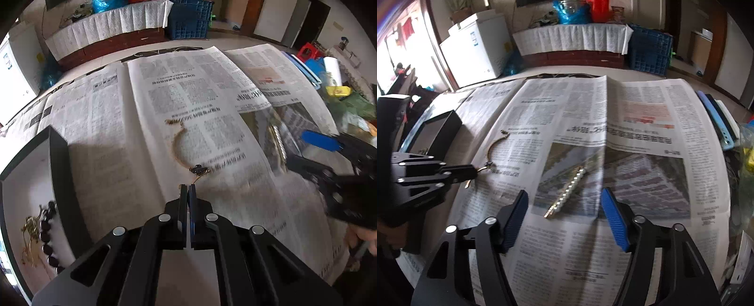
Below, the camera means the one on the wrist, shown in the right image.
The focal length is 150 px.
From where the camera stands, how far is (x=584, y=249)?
11.3cm

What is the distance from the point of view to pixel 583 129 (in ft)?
0.651

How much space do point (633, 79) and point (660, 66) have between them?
16.57 inches

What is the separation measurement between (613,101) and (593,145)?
0.102 metres

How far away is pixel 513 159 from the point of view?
0.598ft

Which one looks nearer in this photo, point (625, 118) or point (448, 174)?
point (448, 174)

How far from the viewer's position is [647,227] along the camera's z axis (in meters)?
0.064

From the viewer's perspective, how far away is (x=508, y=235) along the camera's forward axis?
69mm

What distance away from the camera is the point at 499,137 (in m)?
0.212

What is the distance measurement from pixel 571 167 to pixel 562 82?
20.9 centimetres

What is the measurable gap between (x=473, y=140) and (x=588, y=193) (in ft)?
0.685

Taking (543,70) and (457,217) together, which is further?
(543,70)

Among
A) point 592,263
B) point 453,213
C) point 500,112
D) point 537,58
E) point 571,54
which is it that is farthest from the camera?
point 537,58

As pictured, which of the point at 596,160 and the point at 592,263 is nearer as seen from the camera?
the point at 592,263

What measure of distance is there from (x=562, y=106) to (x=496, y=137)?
0.119m

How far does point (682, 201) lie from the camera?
122mm

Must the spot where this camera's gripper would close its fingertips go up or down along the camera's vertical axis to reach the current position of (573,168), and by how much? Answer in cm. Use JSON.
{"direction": "up", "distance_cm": 2.2}

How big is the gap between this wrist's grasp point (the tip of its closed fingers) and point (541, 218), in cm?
3.8

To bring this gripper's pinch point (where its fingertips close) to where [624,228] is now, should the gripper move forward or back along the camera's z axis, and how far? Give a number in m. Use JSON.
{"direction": "back", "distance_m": 0.060}

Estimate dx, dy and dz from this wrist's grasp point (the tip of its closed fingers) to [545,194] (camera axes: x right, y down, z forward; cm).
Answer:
(-2.3, 0.5, 2.2)

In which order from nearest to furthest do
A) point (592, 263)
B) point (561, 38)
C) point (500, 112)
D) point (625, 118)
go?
point (592, 263) < point (625, 118) < point (500, 112) < point (561, 38)

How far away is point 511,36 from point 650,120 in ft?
6.869

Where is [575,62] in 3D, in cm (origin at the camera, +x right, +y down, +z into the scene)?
(11.0, -98.7, 129.6)

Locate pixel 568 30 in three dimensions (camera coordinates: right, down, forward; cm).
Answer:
(2.8, -118.7, 99.9)

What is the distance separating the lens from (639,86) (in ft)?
0.811

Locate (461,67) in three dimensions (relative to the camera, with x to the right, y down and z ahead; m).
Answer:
(-1.362, -1.153, 1.261)

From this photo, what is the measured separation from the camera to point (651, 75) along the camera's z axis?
1.137 meters
